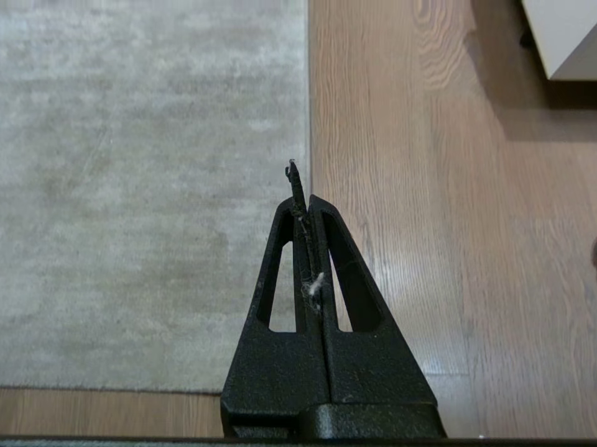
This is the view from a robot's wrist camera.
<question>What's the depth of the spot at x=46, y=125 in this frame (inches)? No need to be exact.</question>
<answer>34 inches</answer>
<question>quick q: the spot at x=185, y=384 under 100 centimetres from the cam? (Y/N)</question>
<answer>Y</answer>
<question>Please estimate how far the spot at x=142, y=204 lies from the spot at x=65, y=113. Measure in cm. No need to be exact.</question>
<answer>31 centimetres</answer>
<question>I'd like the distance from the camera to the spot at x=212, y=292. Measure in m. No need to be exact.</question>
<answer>0.72 metres</answer>
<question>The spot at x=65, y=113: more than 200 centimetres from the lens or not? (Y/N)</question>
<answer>N</answer>
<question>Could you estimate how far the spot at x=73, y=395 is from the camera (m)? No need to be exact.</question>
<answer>0.65 metres</answer>
